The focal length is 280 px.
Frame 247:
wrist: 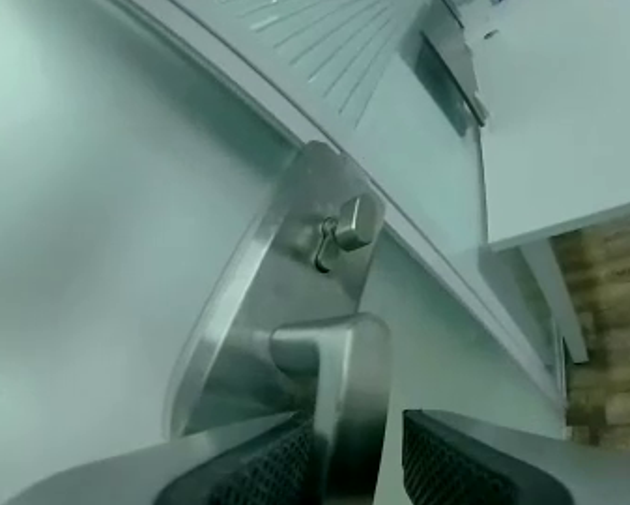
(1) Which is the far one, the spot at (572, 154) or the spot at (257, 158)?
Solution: I'd go with the spot at (572, 154).
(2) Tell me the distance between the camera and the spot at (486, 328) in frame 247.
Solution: The depth is 319 mm.
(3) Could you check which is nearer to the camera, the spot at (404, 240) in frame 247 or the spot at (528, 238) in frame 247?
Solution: The spot at (404, 240) in frame 247 is closer to the camera.
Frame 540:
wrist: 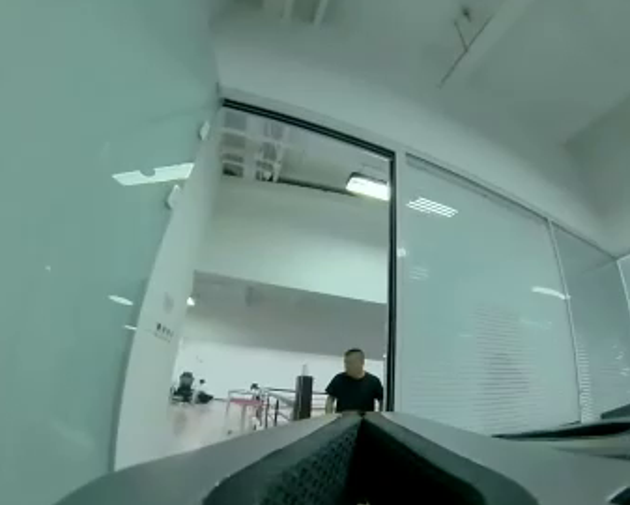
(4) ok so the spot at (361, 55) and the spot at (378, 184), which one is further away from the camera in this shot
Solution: The spot at (378, 184) is farther.
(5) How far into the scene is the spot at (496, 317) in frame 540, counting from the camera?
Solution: 1151 mm, roughly.
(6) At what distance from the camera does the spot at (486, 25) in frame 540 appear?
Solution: Looks like 1480 mm.
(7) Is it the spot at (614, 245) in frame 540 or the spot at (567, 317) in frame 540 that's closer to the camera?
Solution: The spot at (567, 317) in frame 540 is closer.
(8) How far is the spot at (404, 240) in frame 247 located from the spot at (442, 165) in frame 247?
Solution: Around 266 mm, point to point.
